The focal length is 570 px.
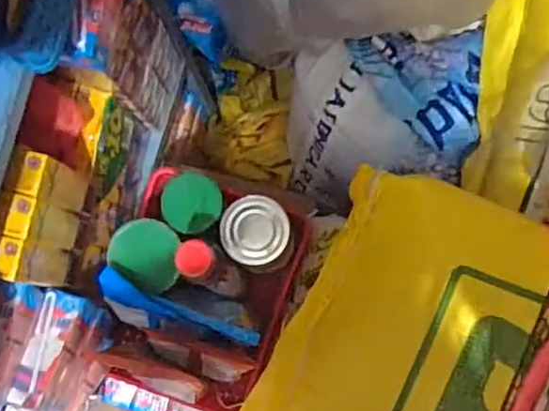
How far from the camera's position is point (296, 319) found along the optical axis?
556 millimetres

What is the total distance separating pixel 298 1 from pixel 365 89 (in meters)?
0.22

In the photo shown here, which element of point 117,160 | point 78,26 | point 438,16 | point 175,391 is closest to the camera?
point 78,26

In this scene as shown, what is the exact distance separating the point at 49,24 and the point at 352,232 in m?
0.30

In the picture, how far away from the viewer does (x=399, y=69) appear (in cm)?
74.0

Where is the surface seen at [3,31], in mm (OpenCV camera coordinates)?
(-165, -102, 373)

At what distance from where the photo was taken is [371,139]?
0.77 meters

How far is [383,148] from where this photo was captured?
774 millimetres

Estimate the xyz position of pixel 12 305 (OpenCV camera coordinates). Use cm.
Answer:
(-24.0, 9.4, 51.2)

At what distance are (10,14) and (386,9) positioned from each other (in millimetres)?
312

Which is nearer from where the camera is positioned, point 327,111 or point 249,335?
point 249,335

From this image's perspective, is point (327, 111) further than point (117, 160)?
Yes

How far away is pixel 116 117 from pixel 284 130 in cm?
35.3

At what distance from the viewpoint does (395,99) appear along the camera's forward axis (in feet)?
2.42

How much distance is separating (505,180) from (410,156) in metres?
0.16

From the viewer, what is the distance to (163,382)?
616 millimetres

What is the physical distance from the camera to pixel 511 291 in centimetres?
48.2

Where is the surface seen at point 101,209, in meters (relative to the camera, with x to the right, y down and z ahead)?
(-0.198, 0.010, 0.662)

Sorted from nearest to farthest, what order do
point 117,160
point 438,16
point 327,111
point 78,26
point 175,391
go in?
point 78,26 → point 438,16 → point 175,391 → point 117,160 → point 327,111

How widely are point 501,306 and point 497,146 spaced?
0.812ft

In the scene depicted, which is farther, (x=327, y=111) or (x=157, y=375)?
(x=327, y=111)

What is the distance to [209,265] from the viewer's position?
53.5 centimetres

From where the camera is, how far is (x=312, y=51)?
2.593 ft
